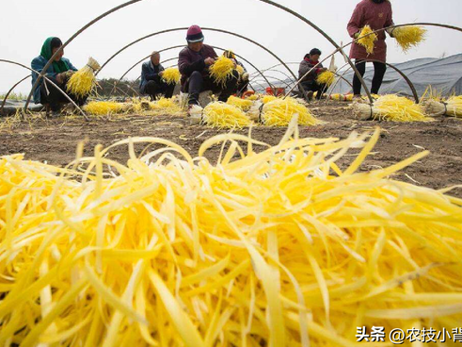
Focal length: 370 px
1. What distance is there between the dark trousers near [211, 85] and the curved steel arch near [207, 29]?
0.99 m
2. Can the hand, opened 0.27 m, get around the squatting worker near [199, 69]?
No
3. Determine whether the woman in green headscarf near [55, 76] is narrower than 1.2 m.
Yes
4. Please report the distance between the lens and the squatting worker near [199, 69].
4.00 m
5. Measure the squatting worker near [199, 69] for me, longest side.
0.85 m
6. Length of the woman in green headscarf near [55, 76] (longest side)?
0.89 m
